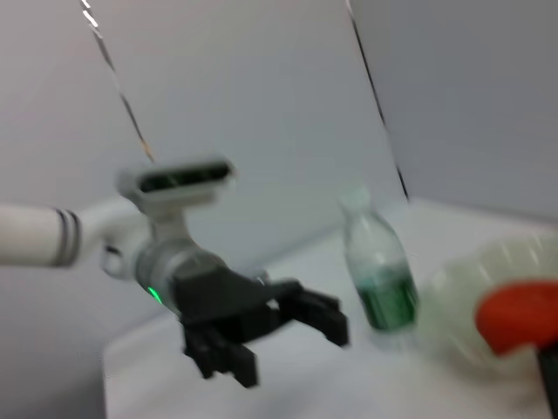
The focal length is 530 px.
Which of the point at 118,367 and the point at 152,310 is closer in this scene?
the point at 118,367

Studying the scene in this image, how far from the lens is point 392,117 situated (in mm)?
915

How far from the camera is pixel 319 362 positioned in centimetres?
57.5

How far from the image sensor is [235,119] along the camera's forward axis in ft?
2.851

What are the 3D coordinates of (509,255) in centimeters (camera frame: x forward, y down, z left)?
(55.8, 4.6, -23.6)

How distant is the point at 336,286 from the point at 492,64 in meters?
0.350

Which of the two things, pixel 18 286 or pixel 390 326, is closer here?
pixel 390 326

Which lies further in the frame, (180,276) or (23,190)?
(23,190)

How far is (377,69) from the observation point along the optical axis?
0.893 m

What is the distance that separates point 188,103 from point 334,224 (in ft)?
1.096

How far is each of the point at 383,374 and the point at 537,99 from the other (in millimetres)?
370

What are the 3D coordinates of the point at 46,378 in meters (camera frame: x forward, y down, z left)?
(0.824, 0.259, 0.368)

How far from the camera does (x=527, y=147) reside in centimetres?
67.3

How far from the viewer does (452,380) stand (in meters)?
0.477

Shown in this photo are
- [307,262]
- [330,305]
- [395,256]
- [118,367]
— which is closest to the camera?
[330,305]

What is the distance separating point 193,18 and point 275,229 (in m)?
0.367

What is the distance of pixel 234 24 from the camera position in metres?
0.842

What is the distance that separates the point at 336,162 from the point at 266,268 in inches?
8.90

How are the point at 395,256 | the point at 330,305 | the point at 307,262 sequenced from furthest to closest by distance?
1. the point at 307,262
2. the point at 395,256
3. the point at 330,305

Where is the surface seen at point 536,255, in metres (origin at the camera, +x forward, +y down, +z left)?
(0.547, 0.045, -0.258)

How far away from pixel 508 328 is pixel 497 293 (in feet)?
0.115

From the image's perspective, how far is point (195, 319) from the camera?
1.274ft

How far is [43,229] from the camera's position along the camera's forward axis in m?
0.476
